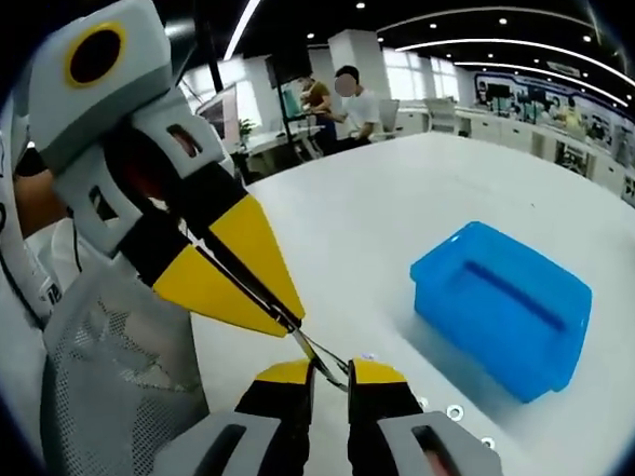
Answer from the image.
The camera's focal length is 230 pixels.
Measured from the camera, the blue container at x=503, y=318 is 156 millimeters away.
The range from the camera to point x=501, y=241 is 182 millimeters.
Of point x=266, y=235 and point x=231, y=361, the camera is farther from point x=231, y=361.
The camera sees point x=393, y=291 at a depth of 233 millimeters.
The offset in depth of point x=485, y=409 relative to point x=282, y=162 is -2119 millimeters.
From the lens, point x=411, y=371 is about 153 millimeters away.
